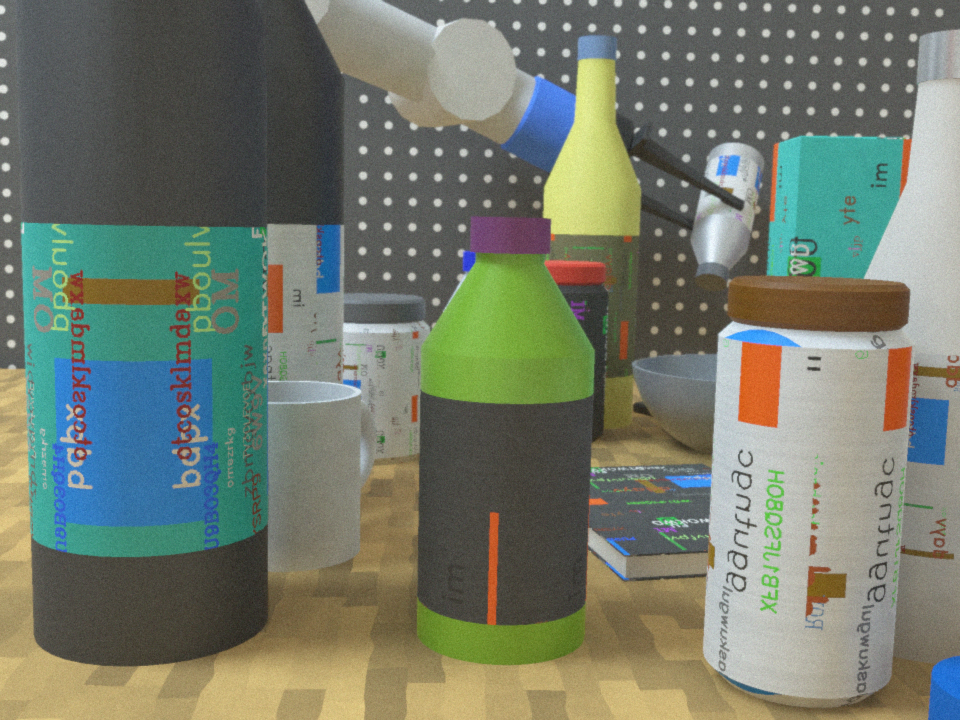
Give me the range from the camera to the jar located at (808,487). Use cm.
Close to 35.6 cm.
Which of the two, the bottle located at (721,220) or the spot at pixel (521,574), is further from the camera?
It's the bottle located at (721,220).
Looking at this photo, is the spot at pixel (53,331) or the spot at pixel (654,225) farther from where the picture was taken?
The spot at pixel (654,225) is further away.
